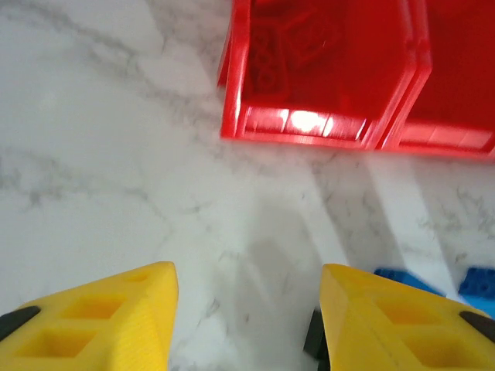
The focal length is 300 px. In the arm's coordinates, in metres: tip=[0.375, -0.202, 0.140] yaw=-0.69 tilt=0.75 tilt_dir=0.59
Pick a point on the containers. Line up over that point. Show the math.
Containers: at (305, 121)
Going straight down, the gripper lands at: (202, 259)
Error right in the image ≈ 0.062 m
Error up in the image ≈ 0.095 m
Image right, in the arm's axes = (cos(yaw), sin(yaw)) = (cos(-0.69), sin(-0.69)) = (0.771, -0.637)
Image up, in the arm's axes = (-sin(yaw), cos(yaw)) = (0.637, 0.771)
Move = error right · image right + error up · image up = 0.062 · (0.771, -0.637) + 0.095 · (0.637, 0.771) = (0.108, 0.034) m
Target = tip + move = (0.375, -0.202) + (0.108, 0.034) = (0.483, -0.168) m
Distance to move = √(0.108² + 0.034²) = 0.113 m
Lined up to begin with (within 0.02 m)? 0.113 ≥ 0.02, so no
